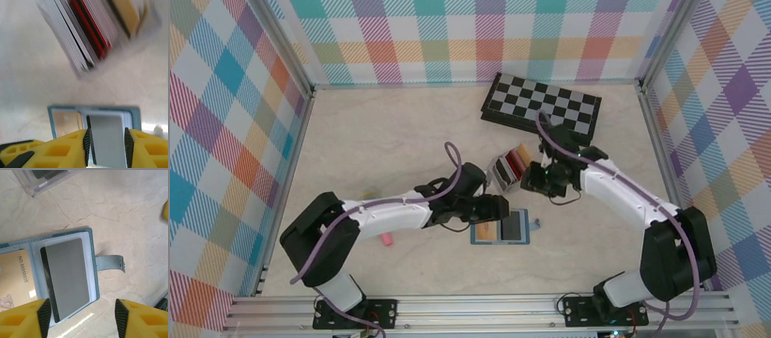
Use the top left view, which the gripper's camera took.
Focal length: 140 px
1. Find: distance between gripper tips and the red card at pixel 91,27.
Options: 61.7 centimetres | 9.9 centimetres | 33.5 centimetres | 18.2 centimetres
9.9 centimetres
